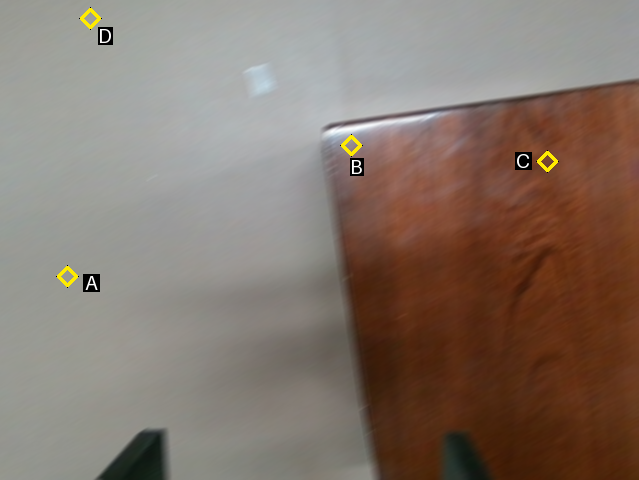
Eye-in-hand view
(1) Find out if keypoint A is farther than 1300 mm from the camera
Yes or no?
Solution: no
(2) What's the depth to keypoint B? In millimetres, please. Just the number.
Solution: 345
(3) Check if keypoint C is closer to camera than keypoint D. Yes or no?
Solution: yes
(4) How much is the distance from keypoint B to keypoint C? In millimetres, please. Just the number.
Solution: 146
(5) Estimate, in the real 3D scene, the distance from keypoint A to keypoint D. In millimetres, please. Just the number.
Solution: 290
